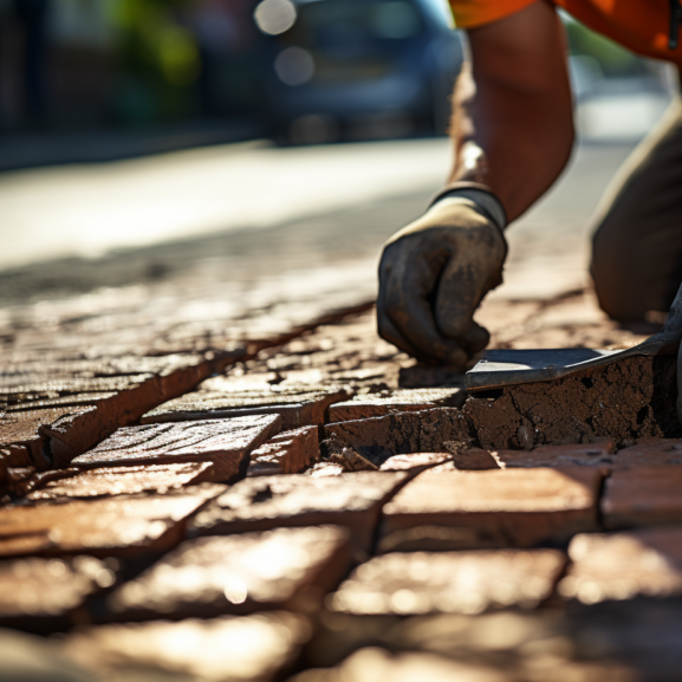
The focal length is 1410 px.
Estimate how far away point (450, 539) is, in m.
0.834
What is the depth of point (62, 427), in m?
1.035
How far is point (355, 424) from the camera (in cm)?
104.4
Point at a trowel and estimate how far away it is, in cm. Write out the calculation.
Location: (553, 362)
Edges: (466, 378), (676, 343)
Apparent size = √((676 − 466)² + (378 − 343)²) = 213 px
Physical size ≈ 15.4 cm
Distance = focal length × physical size / apparent size = 1410 × 15.4 / 213 = 101.9 cm
